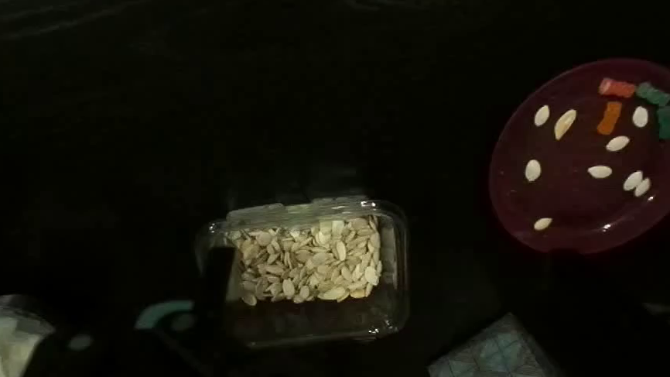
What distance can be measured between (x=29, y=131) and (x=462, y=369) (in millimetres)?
489

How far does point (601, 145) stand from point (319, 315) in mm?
299

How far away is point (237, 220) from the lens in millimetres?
522

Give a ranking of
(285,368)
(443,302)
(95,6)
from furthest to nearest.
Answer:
(443,302) > (95,6) > (285,368)

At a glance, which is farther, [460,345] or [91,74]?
[460,345]

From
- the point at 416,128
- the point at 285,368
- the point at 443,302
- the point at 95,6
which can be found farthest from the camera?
the point at 443,302

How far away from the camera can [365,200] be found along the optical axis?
0.54 meters

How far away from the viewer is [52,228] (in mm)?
527

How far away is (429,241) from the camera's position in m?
0.57

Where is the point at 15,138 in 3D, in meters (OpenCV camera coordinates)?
(-0.287, -0.046, 0.488)

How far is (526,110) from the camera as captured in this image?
1.695ft

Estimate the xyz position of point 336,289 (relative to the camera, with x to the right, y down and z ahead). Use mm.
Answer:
(1, 98, 552)

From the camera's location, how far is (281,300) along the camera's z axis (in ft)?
1.82

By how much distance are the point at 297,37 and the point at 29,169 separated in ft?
0.90

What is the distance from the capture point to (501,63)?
50.3cm

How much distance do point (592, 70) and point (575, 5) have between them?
0.183 feet

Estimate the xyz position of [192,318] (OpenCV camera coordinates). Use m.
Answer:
(-0.030, 0.027, 0.115)

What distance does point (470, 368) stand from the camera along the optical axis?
0.60 meters

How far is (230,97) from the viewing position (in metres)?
0.49

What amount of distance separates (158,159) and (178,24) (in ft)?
0.40

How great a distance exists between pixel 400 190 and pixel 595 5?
217 mm

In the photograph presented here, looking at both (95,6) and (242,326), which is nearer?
(95,6)
